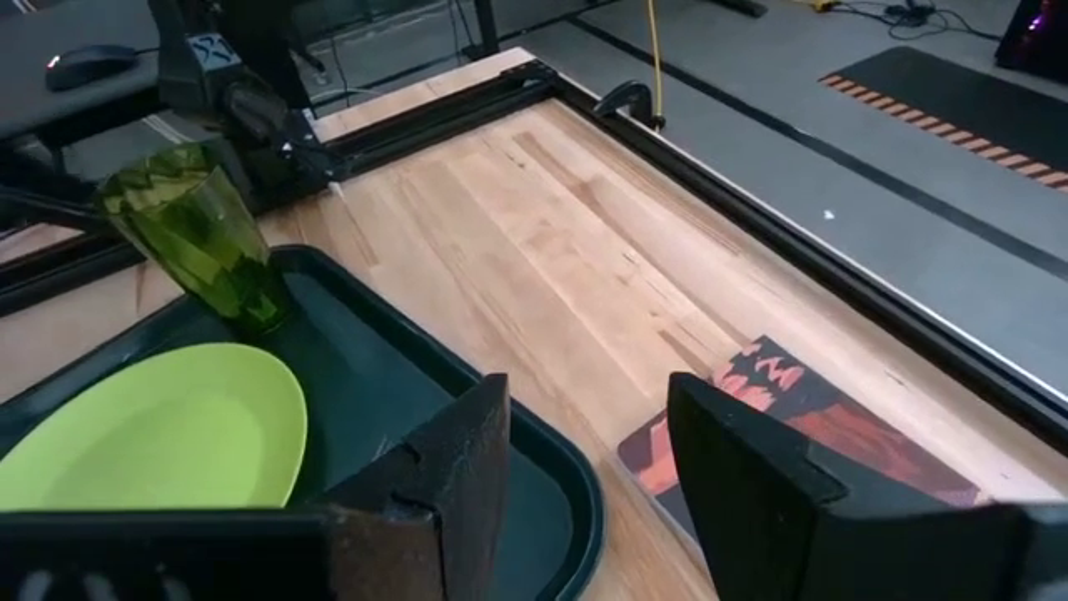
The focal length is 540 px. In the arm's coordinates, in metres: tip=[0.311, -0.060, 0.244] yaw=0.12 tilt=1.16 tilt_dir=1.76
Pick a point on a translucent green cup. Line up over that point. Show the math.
Translucent green cup: at (169, 199)
Where the gripper would land: below the picture
Gap right in the picture: about -0.317 m
Gap up in the picture: about 0.280 m
Picture right, in the arm's axes = (cos(yaw), sin(yaw)) = (cos(0.12), sin(0.12)) = (0.993, 0.120)
Picture up, in the arm's axes = (-sin(yaw), cos(yaw)) = (-0.120, 0.993)
Move = gap right * picture right + gap up * picture up = -0.317 * (0.993, 0.120) + 0.280 * (-0.120, 0.993) = (-0.348, 0.240) m
New position = tip + move = (0.311, -0.060) + (-0.348, 0.240) = (-0.037, 0.180) m
Distance to move = sqrt((-0.348)^2 + 0.240^2) = 0.423 m
Lined up to begin with (within 0.02 m)? 0.423 >= 0.02, so no
